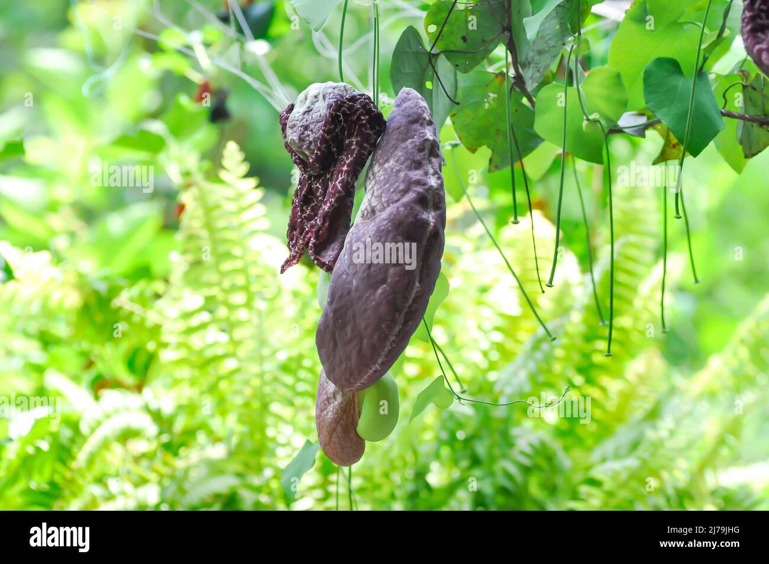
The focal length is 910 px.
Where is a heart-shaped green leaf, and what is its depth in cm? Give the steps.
Location: (423, 74)
Edges: (398, 38), (449, 110)
Apparent size = sqrt((449 - 398)^2 + (110 - 38)^2) = 88 px
True size ≈ 5.6 cm
Depth = focal length * true size / apparent size = 910 * 5.6 / 88 = 57.9 cm
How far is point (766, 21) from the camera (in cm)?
46.1
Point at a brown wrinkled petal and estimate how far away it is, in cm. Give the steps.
Location: (387, 219)
Edges: (352, 390), (423, 99)
Apparent size = sqrt((423 - 352)^2 + (390 - 99)^2) = 300 px
True size ≈ 15.2 cm
Depth = focal length * true size / apparent size = 910 * 15.2 / 300 = 46.1 cm
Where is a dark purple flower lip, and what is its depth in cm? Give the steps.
Location: (326, 166)
Edges: (312, 261), (338, 84)
Apparent size = sqrt((338 - 312)^2 + (261 - 84)^2) = 179 px
True size ≈ 10.0 cm
Depth = focal length * true size / apparent size = 910 * 10.0 / 179 = 50.8 cm
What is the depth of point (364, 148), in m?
0.491
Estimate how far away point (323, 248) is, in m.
0.510
